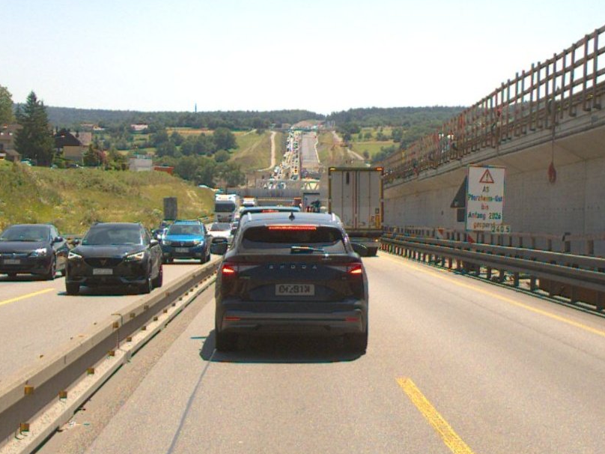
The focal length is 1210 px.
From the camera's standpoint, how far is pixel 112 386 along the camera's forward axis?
11261 mm

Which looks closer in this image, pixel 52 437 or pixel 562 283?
pixel 52 437

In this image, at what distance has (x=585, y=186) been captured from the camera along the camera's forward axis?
37.5 metres

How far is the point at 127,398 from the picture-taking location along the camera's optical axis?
10430 mm

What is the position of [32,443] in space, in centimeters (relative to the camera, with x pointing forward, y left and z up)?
(789, 176, -135)

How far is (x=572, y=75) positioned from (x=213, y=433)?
27607 millimetres

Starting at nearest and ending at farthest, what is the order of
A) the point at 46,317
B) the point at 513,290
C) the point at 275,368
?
the point at 275,368 < the point at 46,317 < the point at 513,290

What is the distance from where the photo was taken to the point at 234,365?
508 inches

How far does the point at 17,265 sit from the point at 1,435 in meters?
26.0

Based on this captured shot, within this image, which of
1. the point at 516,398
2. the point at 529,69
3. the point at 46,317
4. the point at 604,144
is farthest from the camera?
the point at 529,69

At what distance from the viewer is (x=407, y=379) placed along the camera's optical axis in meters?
11.8

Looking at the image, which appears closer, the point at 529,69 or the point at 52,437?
the point at 52,437

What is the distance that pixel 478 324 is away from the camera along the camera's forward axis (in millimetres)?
18059

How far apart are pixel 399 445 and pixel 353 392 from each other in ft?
7.82

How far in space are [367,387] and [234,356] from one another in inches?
108

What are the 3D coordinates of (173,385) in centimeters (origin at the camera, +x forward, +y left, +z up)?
(1132, 121, -141)

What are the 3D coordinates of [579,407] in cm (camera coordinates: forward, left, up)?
(1022, -234, -145)

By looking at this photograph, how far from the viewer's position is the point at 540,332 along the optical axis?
1672 centimetres

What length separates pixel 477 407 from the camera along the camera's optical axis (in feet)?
33.4

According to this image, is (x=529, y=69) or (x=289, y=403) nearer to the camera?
(x=289, y=403)

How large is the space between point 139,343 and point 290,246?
2.15 m

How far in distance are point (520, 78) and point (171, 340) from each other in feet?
95.3

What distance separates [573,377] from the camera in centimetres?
1198
